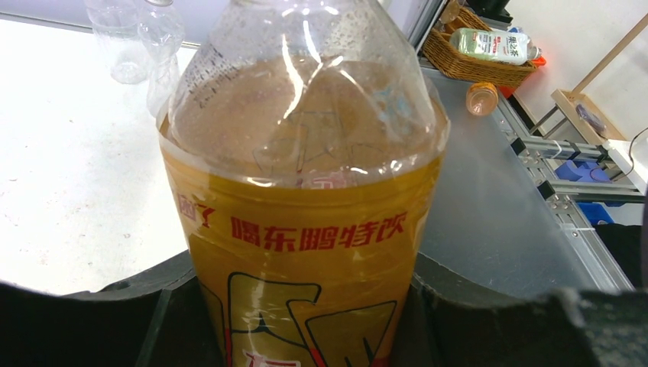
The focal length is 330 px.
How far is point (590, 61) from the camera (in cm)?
196.6
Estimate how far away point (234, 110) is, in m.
0.06
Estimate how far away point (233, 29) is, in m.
0.07
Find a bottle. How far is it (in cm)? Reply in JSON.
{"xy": [304, 126], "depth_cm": 5.9}
